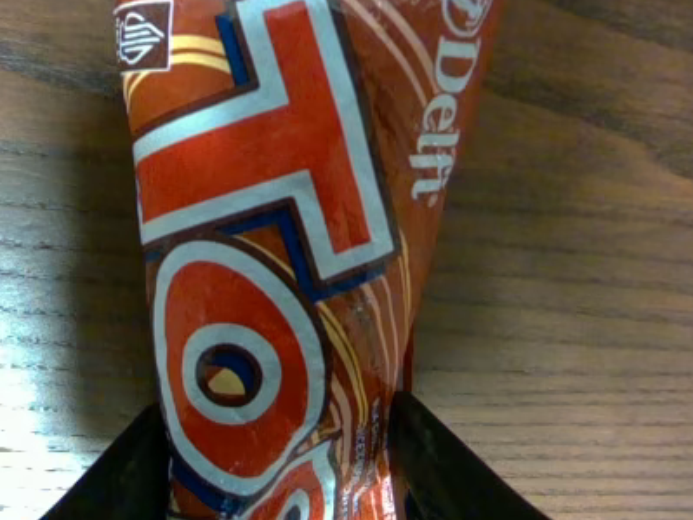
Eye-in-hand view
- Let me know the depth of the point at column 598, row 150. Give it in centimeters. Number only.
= 10.2
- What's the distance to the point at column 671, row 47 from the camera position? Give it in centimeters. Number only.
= 10.1
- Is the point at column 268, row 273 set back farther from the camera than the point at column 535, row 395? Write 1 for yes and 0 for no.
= 0
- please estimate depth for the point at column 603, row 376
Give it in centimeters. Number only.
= 11.5
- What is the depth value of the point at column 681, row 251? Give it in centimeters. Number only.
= 11.2
